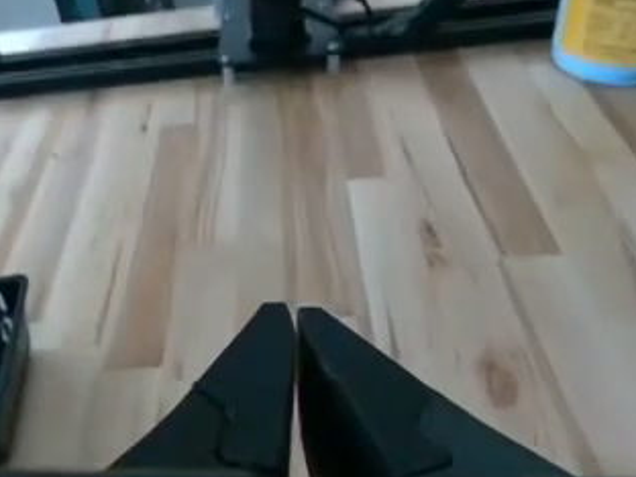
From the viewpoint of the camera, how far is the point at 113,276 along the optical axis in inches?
18.82

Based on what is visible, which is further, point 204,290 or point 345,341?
point 204,290

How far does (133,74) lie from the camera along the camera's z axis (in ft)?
2.30

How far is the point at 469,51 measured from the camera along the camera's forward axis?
707 millimetres

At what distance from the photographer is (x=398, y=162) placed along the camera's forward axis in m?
0.57

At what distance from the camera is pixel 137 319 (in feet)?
1.46

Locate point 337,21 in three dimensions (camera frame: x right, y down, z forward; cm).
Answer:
(1.9, -23.1, 70.9)

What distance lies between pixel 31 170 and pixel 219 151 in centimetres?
18.0

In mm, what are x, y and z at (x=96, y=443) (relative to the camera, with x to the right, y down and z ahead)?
(-129, 120, 372)

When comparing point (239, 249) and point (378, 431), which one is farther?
point (239, 249)

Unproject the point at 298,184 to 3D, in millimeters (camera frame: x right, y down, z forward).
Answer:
(-18, -45, 550)

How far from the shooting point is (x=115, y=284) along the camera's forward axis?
1.543ft

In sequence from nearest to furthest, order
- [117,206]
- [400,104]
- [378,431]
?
[378,431] < [117,206] < [400,104]

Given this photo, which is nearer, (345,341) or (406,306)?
(345,341)

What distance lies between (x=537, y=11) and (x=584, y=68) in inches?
4.82

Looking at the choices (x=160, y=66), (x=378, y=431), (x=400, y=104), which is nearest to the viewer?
(x=378, y=431)

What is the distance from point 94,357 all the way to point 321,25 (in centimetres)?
44.9

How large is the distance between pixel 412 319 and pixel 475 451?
1.238ft

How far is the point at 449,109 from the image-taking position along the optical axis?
0.62m

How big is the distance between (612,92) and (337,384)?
2.059 feet

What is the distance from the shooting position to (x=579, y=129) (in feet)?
1.93

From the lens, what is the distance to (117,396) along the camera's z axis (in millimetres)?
397

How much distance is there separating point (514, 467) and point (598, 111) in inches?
23.81
